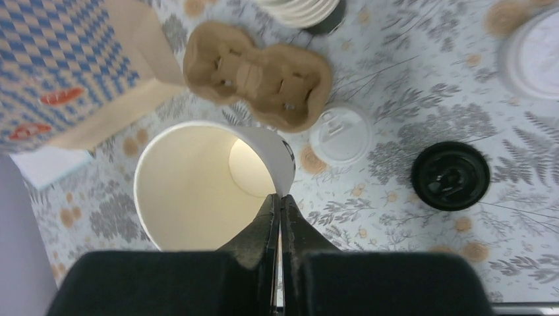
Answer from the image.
**Please tell me the depth of point (x=362, y=236) as seen from the camera. Use mm. Answer in JSON.**
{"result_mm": 418}

**Please tell me the depth of point (x=80, y=125) as seen from the camera. Use mm. Answer in JSON.**
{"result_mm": 460}

**Please tell me the depth of point (x=309, y=61) as seen from the camera. Use mm. Answer in JSON.**
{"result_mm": 349}

